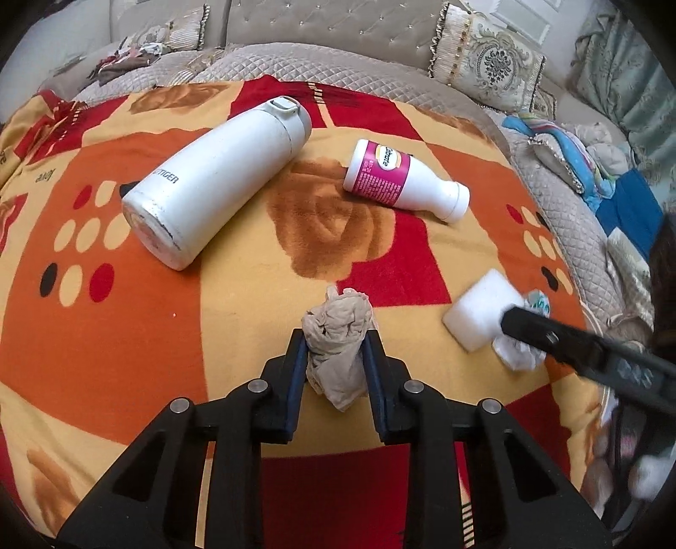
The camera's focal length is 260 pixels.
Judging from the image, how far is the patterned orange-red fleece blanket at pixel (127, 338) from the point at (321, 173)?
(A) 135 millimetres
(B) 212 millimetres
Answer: B
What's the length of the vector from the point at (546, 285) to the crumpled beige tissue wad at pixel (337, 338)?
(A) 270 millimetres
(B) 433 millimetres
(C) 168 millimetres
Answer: A
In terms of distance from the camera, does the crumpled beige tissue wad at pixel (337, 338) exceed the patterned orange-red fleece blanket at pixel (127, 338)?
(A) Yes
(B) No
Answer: B
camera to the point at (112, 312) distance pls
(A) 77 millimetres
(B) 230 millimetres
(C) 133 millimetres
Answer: C
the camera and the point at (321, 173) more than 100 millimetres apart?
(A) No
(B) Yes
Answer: B
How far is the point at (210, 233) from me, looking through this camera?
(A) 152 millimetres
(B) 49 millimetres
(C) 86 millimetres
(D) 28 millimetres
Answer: A
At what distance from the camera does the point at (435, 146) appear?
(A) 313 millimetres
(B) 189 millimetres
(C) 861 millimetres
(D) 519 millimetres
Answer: A
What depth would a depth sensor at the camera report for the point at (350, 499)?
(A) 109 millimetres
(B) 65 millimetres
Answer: A
